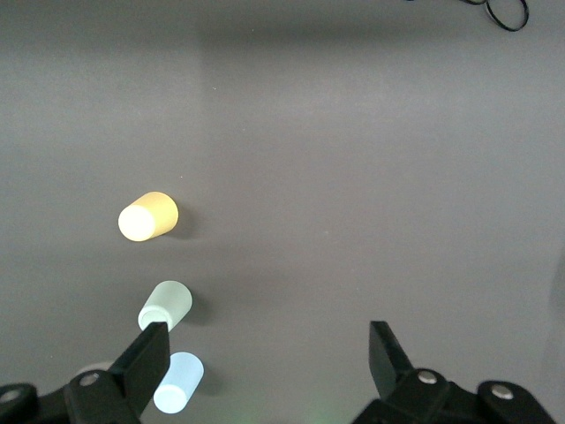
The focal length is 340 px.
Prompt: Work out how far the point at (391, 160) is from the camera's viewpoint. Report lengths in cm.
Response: About 58.1 centimeters

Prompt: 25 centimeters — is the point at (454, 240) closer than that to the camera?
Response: No

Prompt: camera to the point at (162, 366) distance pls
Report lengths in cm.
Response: About 14.3 centimeters

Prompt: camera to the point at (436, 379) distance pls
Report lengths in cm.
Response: About 10.1 centimeters

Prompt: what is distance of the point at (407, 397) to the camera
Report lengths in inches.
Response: About 3.8 inches

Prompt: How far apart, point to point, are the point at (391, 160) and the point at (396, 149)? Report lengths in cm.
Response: About 1.9 centimeters

